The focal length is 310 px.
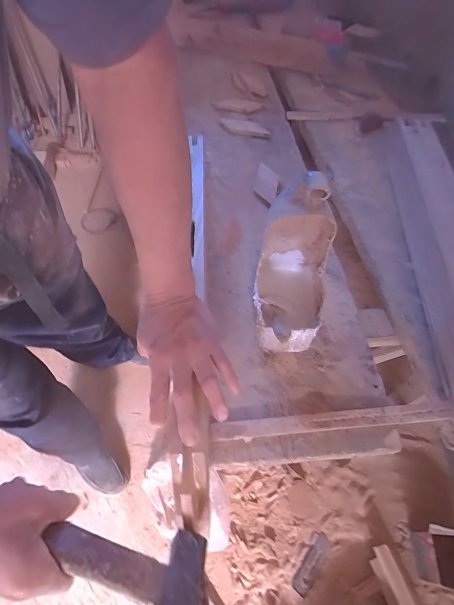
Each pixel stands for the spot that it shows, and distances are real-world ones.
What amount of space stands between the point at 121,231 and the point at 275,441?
58.70 inches

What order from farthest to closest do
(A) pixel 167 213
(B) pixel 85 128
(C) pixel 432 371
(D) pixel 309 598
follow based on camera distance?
(B) pixel 85 128
(D) pixel 309 598
(C) pixel 432 371
(A) pixel 167 213

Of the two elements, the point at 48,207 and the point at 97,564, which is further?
the point at 48,207

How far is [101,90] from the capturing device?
0.789ft

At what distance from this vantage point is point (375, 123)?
0.947 metres

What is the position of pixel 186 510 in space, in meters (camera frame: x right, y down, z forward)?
(-0.040, 0.205, 0.305)

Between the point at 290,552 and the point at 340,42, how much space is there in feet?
5.614

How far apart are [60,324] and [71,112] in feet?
6.900

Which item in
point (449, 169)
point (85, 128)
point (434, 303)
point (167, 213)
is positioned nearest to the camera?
point (167, 213)

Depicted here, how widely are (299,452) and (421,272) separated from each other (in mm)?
401

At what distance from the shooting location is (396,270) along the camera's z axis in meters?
0.611

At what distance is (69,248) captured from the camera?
57.8 centimetres

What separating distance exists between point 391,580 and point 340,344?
0.776 m

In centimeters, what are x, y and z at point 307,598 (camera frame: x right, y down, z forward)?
(21.3, 77.8, 81.5)

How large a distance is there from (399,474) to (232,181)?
103.1 centimetres

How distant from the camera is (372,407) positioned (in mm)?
431

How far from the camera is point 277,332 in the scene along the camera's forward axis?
0.381 m

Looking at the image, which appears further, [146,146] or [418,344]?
[418,344]

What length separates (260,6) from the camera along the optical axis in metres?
1.493

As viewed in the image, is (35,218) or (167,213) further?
(35,218)

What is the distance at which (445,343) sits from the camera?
0.468 metres

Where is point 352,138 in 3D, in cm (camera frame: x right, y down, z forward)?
(34.6, -45.3, 85.8)

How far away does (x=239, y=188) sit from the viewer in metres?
0.723
